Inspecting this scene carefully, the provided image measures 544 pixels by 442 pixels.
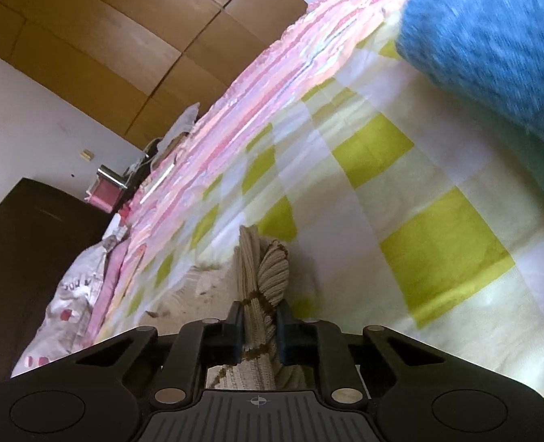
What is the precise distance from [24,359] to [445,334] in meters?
0.92

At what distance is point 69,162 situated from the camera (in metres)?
1.62

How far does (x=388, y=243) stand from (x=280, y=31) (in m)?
2.10

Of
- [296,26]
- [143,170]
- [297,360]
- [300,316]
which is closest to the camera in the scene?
[297,360]

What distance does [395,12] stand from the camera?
0.32 meters

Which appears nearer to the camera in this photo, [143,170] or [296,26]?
[296,26]

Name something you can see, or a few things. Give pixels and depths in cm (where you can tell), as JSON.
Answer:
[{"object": "blue knitted garment", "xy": [502, 56]}, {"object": "sweater", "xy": [259, 271], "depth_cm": 15.9}]

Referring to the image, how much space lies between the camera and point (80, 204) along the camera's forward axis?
1373 millimetres

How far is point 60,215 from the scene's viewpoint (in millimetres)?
1242

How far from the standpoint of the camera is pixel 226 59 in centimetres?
189.1

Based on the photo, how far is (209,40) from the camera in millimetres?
1789

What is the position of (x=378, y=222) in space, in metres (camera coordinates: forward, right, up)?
(0.177, 0.065, 0.000)

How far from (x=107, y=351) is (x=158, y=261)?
0.47 metres

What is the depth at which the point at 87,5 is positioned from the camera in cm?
144.0

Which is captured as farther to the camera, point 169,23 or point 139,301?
point 169,23

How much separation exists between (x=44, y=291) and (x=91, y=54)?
1.75m

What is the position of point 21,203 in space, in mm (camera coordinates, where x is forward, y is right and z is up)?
(1123, -1253, 106)

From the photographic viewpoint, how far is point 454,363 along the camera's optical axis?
6.2cm
